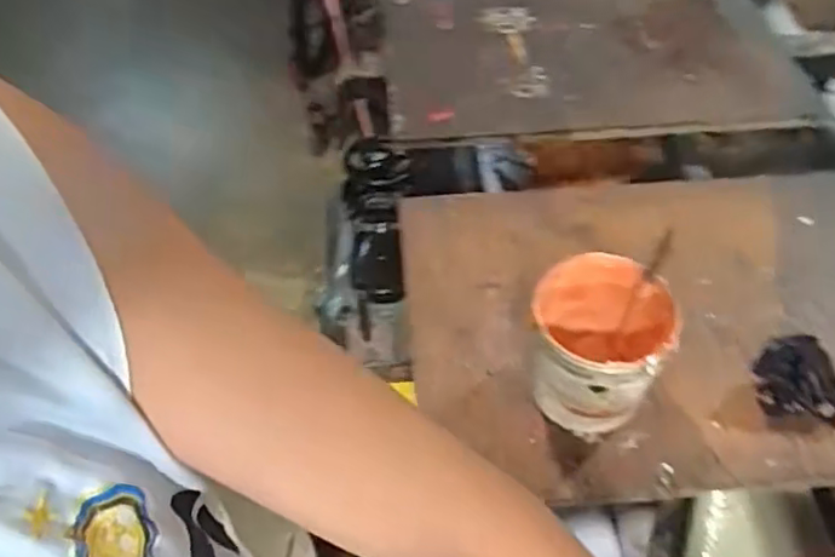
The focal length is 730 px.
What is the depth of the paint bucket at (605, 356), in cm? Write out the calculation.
Endpoints: (594, 252), (594, 438)
Physical size ~ 17.3 cm
Apparent size = 438 - 252 = 186 px
Distance = focal length * physical size / apparent size = 730 * 17.3 / 186 = 67.9 cm
